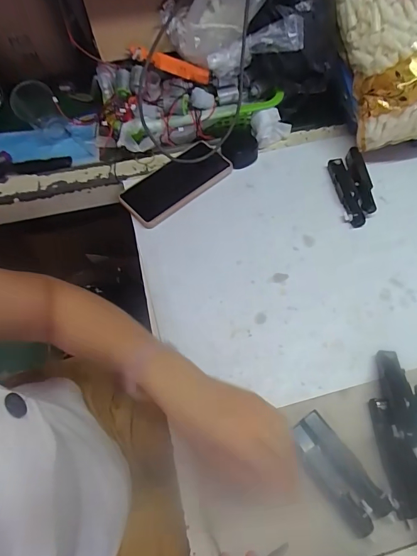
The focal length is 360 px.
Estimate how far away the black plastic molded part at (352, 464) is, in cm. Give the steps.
Opposite edges: (307, 414), (387, 515)
Real size ~ 14.0 cm
Apparent size = sqrt((387 - 307)**2 + (515 - 414)**2) = 129 px
Distance from the camera = focal length * real size / apparent size = 360 * 14.0 / 129 = 39.1 cm
